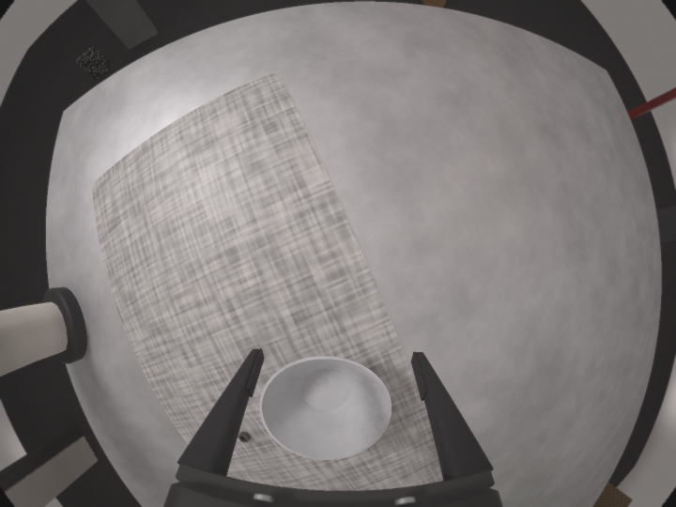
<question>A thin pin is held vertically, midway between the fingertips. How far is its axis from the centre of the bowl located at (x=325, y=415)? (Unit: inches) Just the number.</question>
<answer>2.3</answer>
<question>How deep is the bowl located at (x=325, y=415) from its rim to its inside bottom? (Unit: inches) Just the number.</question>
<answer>1.4</answer>
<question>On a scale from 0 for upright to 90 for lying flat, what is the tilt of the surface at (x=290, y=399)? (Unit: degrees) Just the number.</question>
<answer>35</answer>
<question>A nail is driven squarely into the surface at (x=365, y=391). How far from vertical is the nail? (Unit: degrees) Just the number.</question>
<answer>56</answer>
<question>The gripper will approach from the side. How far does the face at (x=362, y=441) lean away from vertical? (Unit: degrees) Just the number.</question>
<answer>27</answer>
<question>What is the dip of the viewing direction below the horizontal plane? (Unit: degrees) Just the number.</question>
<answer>87</answer>
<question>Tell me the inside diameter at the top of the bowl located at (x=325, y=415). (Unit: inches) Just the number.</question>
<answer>3.3</answer>
